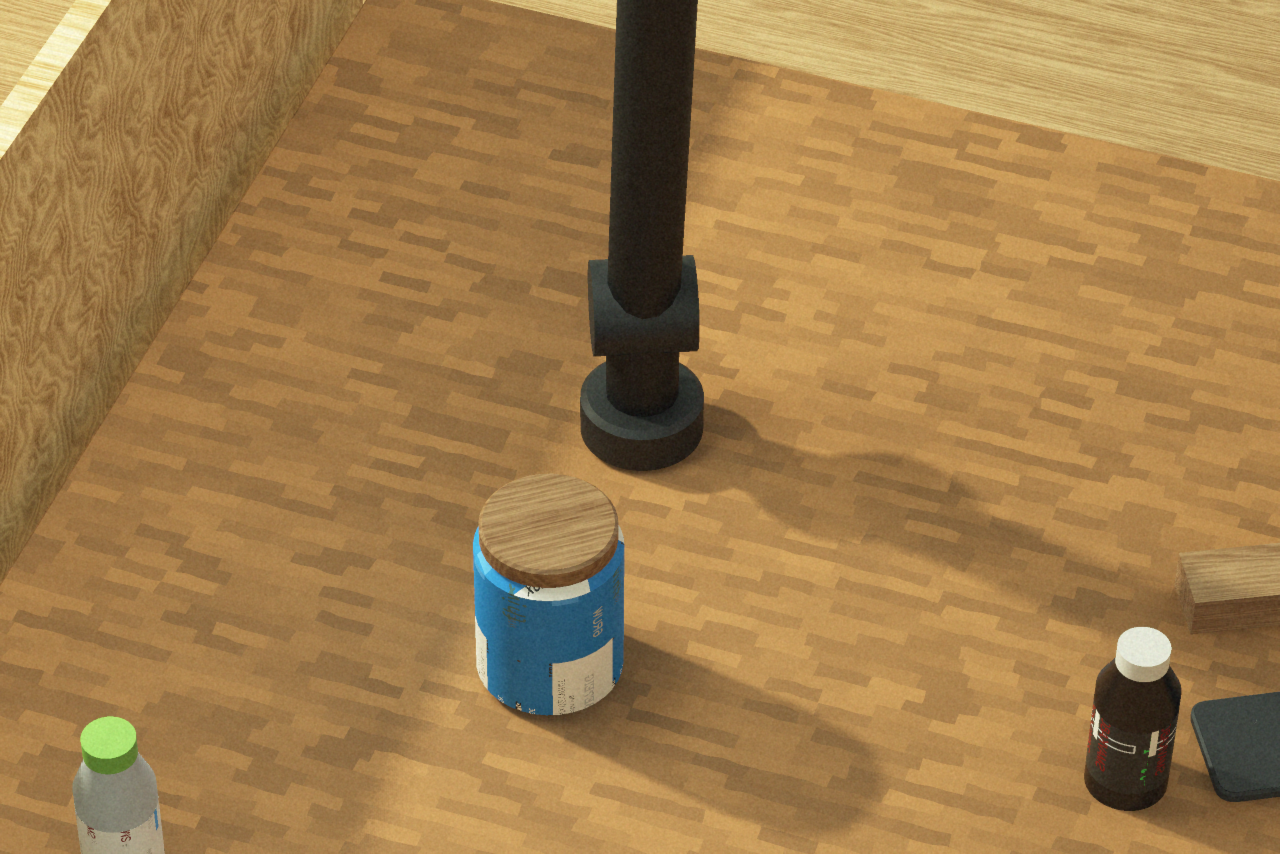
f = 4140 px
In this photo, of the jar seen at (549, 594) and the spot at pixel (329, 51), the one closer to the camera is the jar seen at (549, 594).
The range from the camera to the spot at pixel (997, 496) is 2.55 metres.
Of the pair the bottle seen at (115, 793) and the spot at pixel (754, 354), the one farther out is the spot at pixel (754, 354).
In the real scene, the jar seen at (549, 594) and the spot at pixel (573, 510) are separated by 0.05 metres, point to point.
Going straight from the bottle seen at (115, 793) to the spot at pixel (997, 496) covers 0.61 metres.
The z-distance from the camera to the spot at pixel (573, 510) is 2.37 metres.
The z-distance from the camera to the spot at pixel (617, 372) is 2.53 metres.
